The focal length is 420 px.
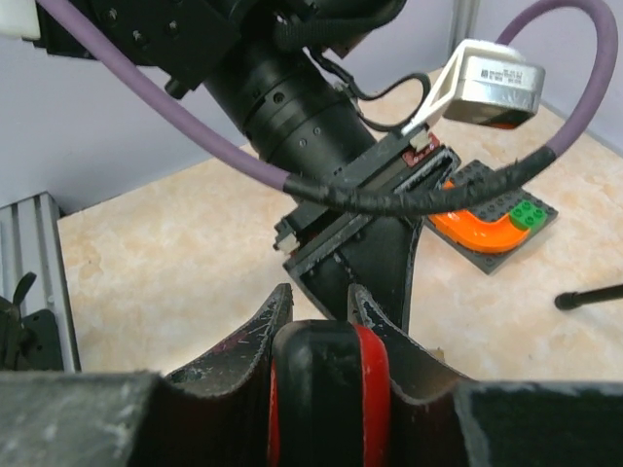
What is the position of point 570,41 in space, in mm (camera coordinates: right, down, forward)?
(369, -273, 573)

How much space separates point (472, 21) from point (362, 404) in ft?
2.665

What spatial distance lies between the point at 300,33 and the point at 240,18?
3.0 centimetres

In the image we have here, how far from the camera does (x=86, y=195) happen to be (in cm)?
64.9

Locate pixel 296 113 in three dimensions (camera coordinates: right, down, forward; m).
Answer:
(-0.007, -0.060, 0.210)

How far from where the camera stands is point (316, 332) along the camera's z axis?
0.068 meters

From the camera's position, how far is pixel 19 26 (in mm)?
168

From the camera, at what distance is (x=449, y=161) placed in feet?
0.648

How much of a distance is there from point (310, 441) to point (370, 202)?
0.087 m

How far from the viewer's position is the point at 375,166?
0.650 feet

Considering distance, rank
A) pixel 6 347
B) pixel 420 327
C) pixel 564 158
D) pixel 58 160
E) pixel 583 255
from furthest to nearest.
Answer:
1. pixel 58 160
2. pixel 564 158
3. pixel 583 255
4. pixel 420 327
5. pixel 6 347

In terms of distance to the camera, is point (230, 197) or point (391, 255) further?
point (230, 197)

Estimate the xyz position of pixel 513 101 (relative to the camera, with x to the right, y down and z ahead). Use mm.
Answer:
(97, -63, 197)

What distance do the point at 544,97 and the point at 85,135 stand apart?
0.689 metres

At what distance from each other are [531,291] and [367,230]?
1.022ft

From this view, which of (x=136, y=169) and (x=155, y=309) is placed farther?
(x=136, y=169)

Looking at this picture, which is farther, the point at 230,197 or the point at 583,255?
the point at 230,197

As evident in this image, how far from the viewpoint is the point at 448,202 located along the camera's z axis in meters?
0.138

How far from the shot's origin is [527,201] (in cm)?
47.2

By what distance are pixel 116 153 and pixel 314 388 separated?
647mm

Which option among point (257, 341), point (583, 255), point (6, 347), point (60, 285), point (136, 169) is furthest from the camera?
point (136, 169)

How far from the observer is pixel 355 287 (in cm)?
14.2

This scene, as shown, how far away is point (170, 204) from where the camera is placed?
0.581 metres
